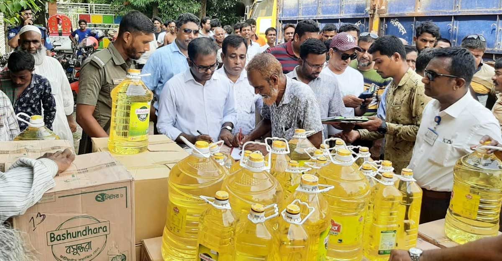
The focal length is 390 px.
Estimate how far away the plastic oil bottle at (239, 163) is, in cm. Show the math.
Edges: (250, 151), (230, 173)
True size ~ 12.5 cm
Apparent size = sqrt((250 - 230)**2 + (173 - 151)**2) = 30 px
Distance = focal length * true size / apparent size = 390 * 12.5 / 30 = 162.5 cm
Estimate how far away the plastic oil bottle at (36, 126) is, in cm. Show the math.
Edges: (14, 138), (59, 138)
True size ~ 23.9 cm
Apparent size = 59 - 14 = 45 px
Distance = focal length * true size / apparent size = 390 * 23.9 / 45 = 207.1 cm
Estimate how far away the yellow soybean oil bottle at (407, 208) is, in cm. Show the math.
Edges: (410, 169), (408, 249)
True size ~ 34.2 cm
Apparent size = sqrt((410 - 408)**2 + (249 - 169)**2) = 80 px
Distance = focal length * true size / apparent size = 390 * 34.2 / 80 = 166.7 cm
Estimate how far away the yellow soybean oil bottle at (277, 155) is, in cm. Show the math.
Edges: (273, 137), (276, 177)
True size ~ 17.4 cm
Apparent size = sqrt((276 - 273)**2 + (177 - 137)**2) = 40 px
Distance = focal length * true size / apparent size = 390 * 17.4 / 40 = 169.6 cm
